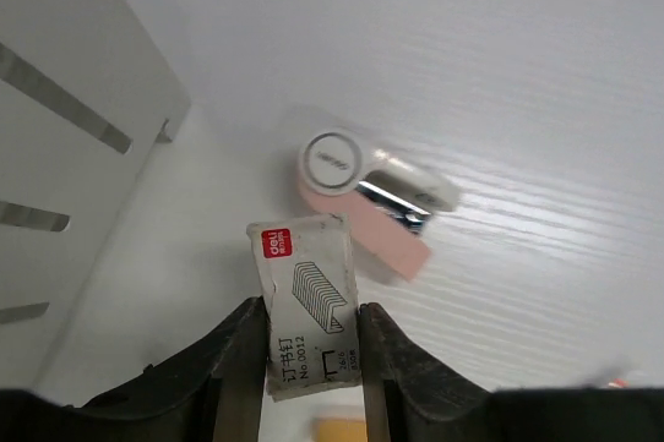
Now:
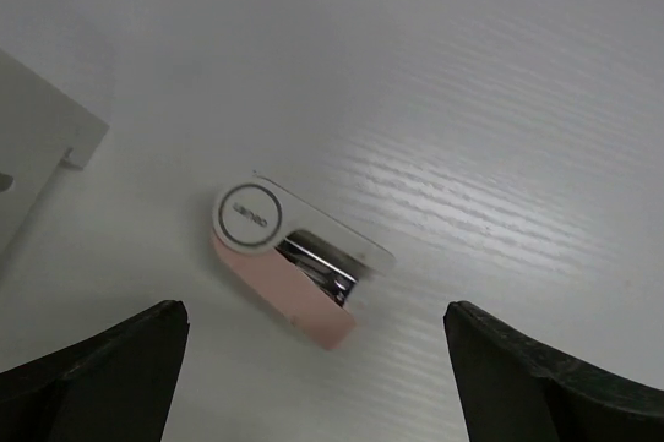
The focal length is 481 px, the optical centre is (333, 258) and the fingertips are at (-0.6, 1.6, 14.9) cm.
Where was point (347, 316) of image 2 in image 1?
[422, 246]
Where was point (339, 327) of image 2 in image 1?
[416, 257]
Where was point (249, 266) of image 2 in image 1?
[333, 205]
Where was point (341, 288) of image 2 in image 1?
[415, 221]
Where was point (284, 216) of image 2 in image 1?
[363, 159]
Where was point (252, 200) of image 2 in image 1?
[333, 147]
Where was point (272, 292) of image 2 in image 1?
[356, 227]
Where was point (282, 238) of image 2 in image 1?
[361, 179]
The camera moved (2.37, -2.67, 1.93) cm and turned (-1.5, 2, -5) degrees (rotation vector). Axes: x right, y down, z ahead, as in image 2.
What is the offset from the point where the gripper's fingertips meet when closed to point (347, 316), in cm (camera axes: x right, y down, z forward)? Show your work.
Match in image 1: (422, 246)
Lens distortion: small
Corrected for the turn = (422, 246) rotated by (1.5, -2, 5) degrees = (406, 241)
Disparity in y = 241 - 316 = -75 px
Pixels from centre = 241 - 258 = -17 px
Depth = (focal length × move down - pixels from centre × move ahead) / disparity = (481 × (-2.67) - (-17) × 1.93) / (-75) = (-1284.27 - (-32.81)) / (-75) = -1251.46 / (-75) = 16.7 cm
Right of the camera = (x - centre x) × depth / focal length = (347 - 333) × 16.7 / 481 = 0.5 cm
Down from the camera = (y - centre y) × depth / focal length = (316 - 258) × 16.7 / 481 = 2.0 cm
From the fingertips = (right, down, depth) - fingertips = (0.5, 2.0, 16.7) - (-0.6, 1.6, 14.9) = (1.1, 0.4, 1.8) cm
If I closed now, would that point be between the fingertips? maybe
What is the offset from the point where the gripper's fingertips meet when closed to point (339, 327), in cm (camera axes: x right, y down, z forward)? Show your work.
Match in image 1: (416, 257)
Lens distortion: small
Corrected for the turn = (416, 257) rotated by (1.5, -2, 5) degrees = (399, 251)
Disparity in y = 251 - 327 = -76 px
Pixels from centre = 251 - 258 = -7 px
Depth = (focal length × move down - pixels from centre × move ahead) / disparity = (481 × (-2.67) - (-7) × 1.93) / (-76) = (-1284.27 - (-13.51)) / (-76) = -1270.76 / (-76) = 16.7 cm
Right of the camera = (x - centre x) × depth / focal length = (339 - 333) × 16.7 / 481 = 0.2 cm
Down from the camera = (y - centre y) × depth / focal length = (327 - 258) × 16.7 / 481 = 2.4 cm
From the fingertips = (right, down, depth) - fingertips = (0.2, 2.4, 16.7) - (-0.6, 1.6, 14.9) = (0.8, 0.8, 1.8) cm
If I closed now, would that point be between the fingertips? no
